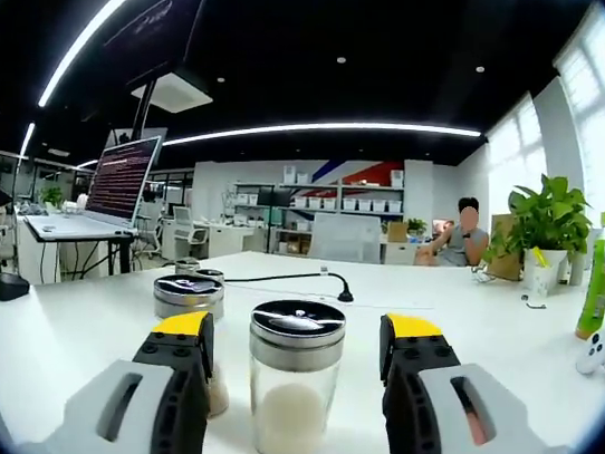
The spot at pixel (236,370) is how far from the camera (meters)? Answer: 0.23 meters
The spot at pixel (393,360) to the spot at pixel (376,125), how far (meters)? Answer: 3.80 meters
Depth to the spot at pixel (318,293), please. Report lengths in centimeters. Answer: 58 centimeters
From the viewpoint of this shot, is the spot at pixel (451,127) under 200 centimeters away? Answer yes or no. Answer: No
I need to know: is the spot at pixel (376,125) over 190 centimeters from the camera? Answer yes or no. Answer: Yes
